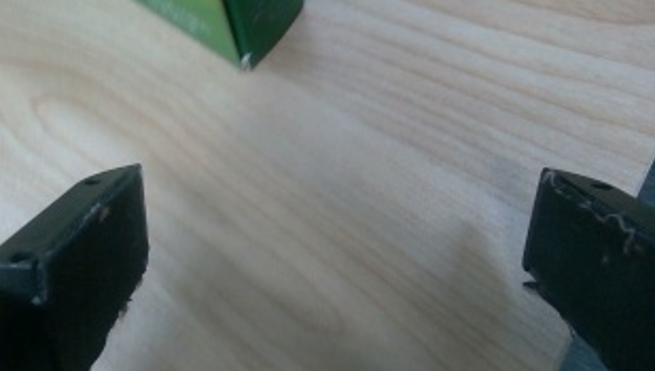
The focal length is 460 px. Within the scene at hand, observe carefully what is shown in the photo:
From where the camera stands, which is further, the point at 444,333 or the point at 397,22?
the point at 397,22

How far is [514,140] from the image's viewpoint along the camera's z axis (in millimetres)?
124

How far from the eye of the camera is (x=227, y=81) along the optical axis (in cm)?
12.8

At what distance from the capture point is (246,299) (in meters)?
0.110

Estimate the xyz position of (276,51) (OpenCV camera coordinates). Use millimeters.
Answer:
(-15, -39, 131)

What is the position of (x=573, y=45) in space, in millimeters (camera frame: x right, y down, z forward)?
(69, -40, 134)

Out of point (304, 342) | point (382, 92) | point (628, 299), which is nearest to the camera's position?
point (628, 299)

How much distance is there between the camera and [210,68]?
129mm

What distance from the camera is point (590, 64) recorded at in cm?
13.2

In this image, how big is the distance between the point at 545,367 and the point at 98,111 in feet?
0.424

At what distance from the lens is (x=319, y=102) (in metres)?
0.126

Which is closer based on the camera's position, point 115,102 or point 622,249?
point 622,249

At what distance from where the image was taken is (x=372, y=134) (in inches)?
4.88

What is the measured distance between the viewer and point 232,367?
0.105 meters

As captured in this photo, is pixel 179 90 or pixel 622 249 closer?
pixel 622 249

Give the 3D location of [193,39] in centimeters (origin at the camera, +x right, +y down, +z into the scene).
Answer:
(-3.9, -4.3, 13.1)

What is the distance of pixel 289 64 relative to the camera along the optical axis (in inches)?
5.11

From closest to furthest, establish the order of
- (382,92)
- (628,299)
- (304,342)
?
1. (628,299)
2. (304,342)
3. (382,92)

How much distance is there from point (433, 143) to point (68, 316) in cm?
9.3

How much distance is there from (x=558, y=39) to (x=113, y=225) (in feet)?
0.416

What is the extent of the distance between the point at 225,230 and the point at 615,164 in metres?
0.100

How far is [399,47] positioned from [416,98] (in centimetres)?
1.7

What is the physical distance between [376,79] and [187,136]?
0.179ft
